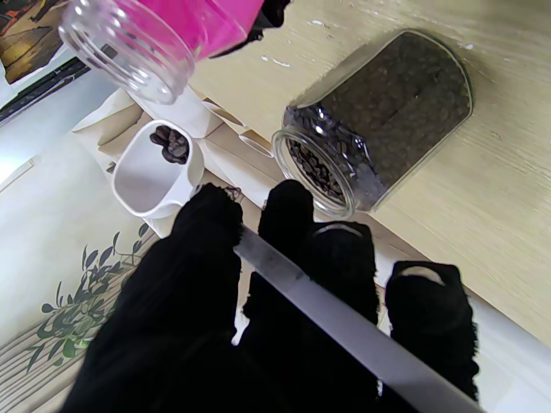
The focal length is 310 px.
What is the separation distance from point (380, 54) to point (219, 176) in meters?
0.581

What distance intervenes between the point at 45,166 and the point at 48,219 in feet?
0.674

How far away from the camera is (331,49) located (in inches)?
14.04

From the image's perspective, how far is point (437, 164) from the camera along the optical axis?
0.349 metres

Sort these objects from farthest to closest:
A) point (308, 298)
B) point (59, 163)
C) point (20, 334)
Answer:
1. point (59, 163)
2. point (20, 334)
3. point (308, 298)

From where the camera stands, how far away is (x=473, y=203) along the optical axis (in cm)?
34.5

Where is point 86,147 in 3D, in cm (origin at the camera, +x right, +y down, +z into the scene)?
(-58.3, -18.4, 95.4)

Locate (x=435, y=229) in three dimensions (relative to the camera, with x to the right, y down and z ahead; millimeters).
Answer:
(216, 32, 429)

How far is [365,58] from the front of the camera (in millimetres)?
250

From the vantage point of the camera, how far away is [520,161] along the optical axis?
26.9cm

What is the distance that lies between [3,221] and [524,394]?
3.830 ft

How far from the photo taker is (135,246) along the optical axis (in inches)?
29.39

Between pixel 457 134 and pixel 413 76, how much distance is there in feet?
0.326

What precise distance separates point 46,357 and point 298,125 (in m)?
0.684

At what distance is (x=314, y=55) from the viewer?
0.388 m

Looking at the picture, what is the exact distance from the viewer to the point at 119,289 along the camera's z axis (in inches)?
26.86

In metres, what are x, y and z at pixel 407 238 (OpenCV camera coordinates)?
(0.211, 0.051, 0.505)

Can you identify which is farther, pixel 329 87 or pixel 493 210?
pixel 493 210

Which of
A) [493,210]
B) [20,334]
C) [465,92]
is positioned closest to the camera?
[465,92]

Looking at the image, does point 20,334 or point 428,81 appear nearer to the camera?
point 428,81

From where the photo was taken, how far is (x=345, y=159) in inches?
9.05

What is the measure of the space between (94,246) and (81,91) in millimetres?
2584

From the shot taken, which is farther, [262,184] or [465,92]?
[262,184]
